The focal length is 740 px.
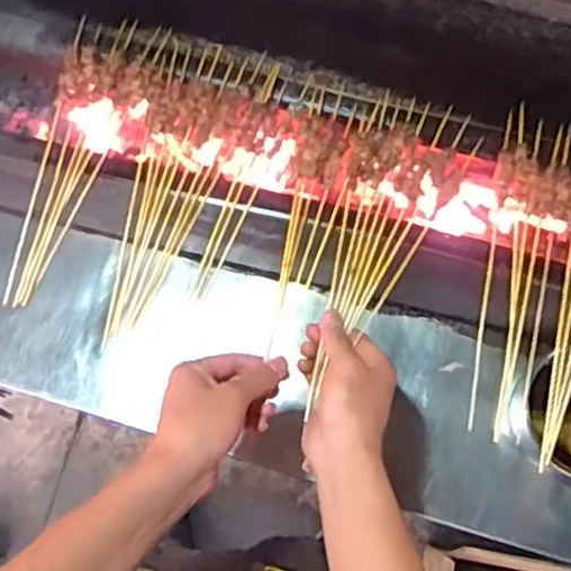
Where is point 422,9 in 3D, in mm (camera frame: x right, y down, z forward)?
(144, -292, 762)

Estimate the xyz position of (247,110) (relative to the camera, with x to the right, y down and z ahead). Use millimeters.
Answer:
(-36, -171, 712)

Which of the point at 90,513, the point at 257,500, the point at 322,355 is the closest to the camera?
the point at 90,513

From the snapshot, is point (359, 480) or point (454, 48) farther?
point (454, 48)

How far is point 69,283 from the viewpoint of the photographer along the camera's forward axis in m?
0.88

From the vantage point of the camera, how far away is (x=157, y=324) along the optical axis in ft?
3.06

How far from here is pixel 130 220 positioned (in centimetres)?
68.9

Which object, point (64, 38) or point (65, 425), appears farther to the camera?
point (65, 425)

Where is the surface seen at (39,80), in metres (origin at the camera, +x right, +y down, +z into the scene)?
(-0.276, -0.232, 0.824)

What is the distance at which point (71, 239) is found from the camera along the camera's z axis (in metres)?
0.89

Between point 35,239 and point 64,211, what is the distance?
3.8cm

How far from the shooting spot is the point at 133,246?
2.254ft

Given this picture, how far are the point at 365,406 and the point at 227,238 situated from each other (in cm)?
20.8

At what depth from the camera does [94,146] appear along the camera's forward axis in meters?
0.79

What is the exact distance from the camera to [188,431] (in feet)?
1.83

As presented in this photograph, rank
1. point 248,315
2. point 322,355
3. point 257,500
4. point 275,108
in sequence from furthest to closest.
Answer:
point 257,500 → point 248,315 → point 275,108 → point 322,355

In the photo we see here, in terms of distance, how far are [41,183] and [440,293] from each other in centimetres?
44.9

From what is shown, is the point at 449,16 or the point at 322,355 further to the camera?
the point at 449,16

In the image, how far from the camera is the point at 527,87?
78.0cm

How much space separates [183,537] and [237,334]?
737mm

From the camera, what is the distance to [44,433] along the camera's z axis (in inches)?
62.03

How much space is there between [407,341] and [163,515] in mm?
399

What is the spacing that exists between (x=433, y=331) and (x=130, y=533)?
1.466 feet
